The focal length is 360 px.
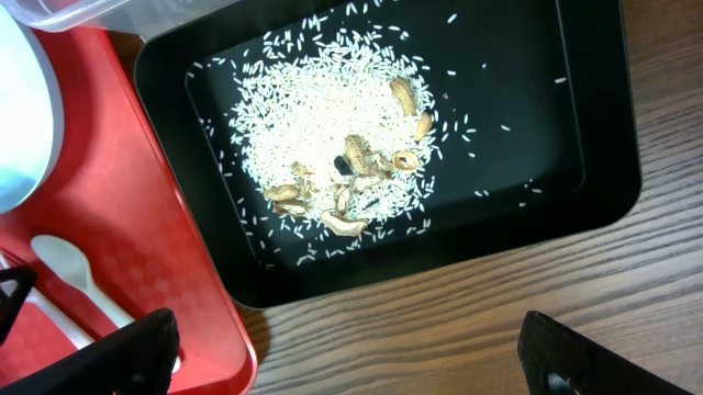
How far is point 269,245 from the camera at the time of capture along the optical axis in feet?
0.910

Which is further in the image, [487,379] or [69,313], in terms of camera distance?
[69,313]

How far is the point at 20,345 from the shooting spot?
0.332 m

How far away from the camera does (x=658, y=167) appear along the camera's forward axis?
0.235 m

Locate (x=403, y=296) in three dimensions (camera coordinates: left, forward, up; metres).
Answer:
(-0.044, 0.280, -0.079)

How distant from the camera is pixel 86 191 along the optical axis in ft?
0.921

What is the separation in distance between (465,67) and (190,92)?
189 mm

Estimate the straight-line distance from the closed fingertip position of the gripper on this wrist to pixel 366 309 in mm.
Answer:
200

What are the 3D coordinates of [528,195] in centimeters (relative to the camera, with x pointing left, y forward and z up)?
(-12.6, 24.7, 0.1)

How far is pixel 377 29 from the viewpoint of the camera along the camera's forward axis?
0.228 meters

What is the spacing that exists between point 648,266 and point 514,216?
0.344 feet

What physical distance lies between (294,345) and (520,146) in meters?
0.236

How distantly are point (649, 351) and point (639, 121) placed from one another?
178mm

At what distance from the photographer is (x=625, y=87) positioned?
19.1cm

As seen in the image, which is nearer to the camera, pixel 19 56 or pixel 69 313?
pixel 19 56

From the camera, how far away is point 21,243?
300mm

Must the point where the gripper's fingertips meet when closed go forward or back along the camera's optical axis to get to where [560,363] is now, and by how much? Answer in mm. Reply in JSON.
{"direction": "back", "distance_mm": 18}

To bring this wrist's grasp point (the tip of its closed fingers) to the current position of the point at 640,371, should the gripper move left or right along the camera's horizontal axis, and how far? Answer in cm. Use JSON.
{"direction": "right", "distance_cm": 5.2}

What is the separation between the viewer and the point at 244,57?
0.793 feet

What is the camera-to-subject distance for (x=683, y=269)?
0.252 meters

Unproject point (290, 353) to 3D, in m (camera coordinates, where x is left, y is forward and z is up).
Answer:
(0.049, 0.305, -0.135)

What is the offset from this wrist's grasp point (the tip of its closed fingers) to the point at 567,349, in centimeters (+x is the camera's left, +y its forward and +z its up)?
(-4.7, -2.0, 0.2)

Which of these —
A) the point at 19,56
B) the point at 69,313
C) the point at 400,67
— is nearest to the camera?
the point at 400,67

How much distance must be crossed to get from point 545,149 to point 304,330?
0.230 metres

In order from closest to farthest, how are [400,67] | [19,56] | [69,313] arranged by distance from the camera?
[400,67] < [19,56] < [69,313]

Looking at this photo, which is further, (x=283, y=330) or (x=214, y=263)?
(x=283, y=330)

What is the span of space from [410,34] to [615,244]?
0.206 m
